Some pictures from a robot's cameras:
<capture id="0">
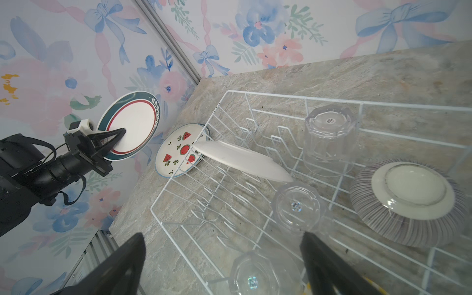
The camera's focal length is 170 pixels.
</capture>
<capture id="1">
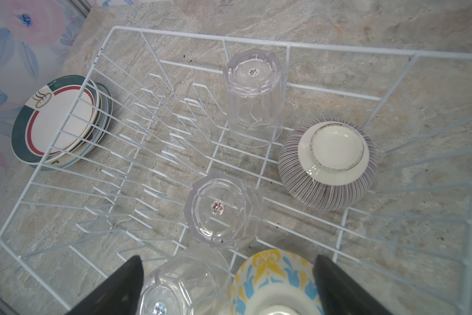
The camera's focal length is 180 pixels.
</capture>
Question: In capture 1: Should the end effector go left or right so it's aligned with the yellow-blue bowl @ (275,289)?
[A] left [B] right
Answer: B

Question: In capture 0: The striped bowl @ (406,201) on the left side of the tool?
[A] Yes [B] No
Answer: B

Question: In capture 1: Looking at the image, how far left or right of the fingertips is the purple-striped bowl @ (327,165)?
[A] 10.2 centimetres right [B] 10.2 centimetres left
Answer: A

